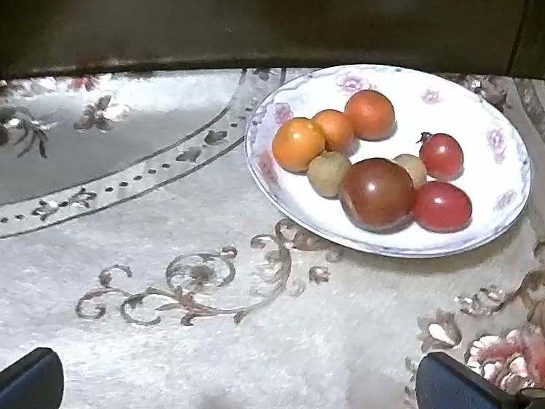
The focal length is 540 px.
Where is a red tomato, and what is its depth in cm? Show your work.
Pixel: (442, 208)
Edges: (437, 232), (448, 183)
Span in pixels = √((448 − 437)² + (232 − 183)²) = 50 px
Actual span ≈ 2.9 cm
Depth = focal length × actual span ÷ span in pixels = 540 × 2.9 ÷ 50 = 31.3 cm
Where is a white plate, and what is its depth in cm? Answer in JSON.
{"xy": [495, 179], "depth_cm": 32.0}
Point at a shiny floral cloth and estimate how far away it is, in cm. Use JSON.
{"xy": [240, 359], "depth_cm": 26.3}
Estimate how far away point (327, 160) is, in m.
0.32
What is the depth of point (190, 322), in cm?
27.9
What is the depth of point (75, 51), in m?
0.42
